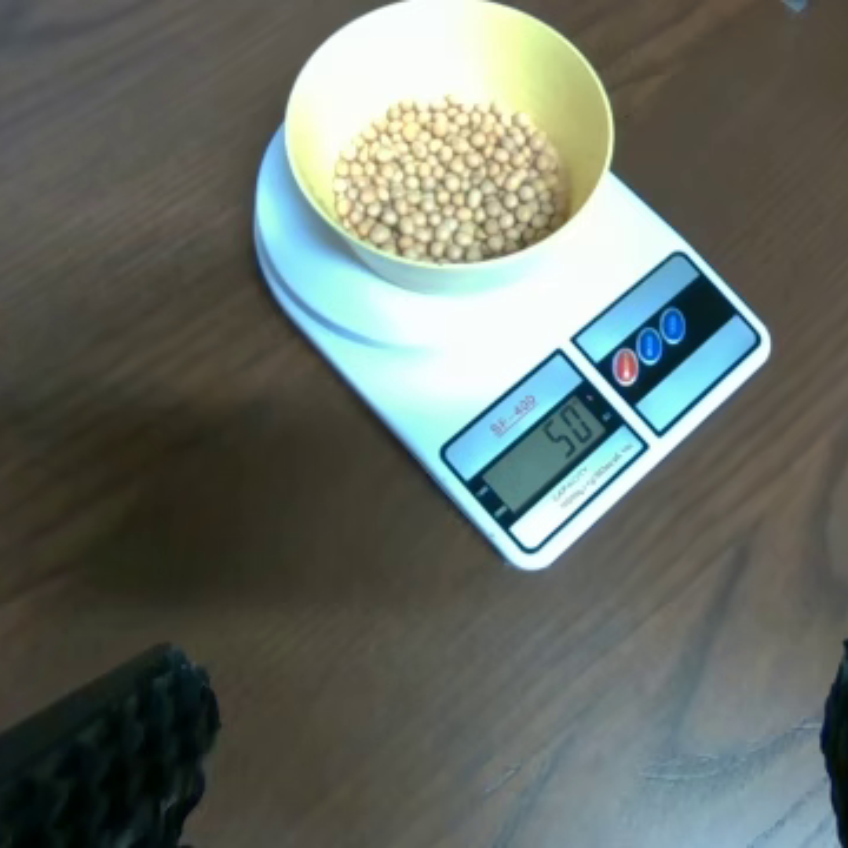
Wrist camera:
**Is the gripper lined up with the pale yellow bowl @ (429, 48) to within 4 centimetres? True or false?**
False

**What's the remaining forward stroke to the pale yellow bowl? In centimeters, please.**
Still 27.8 centimetres.

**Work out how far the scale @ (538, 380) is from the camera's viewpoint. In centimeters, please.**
It's 31.8 centimetres away.

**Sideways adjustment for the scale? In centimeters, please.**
Just about 0.5 centimetres right.

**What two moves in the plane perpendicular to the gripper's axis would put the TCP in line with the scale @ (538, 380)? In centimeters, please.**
Move 0.5 centimetres right and 5.1 centimetres down.

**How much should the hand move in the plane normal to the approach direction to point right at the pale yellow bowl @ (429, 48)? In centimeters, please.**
Go 4.0 centimetres left and 7.3 centimetres up.

